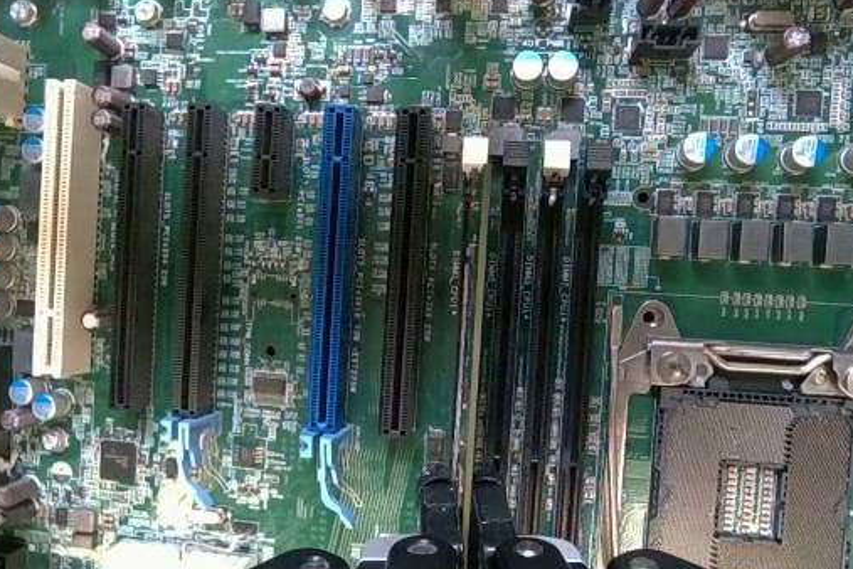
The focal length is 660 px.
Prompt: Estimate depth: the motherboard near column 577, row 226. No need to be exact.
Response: 18 centimeters.

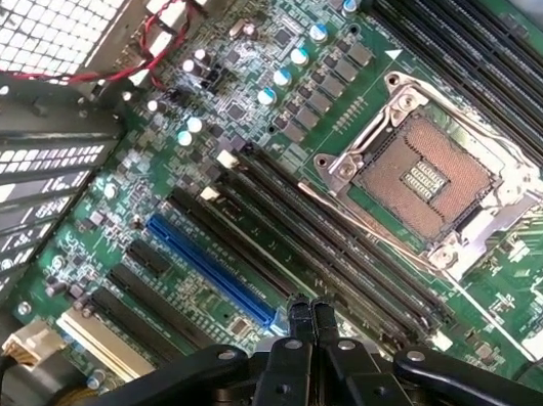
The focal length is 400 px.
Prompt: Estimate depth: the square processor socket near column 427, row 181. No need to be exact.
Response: 21 centimeters.

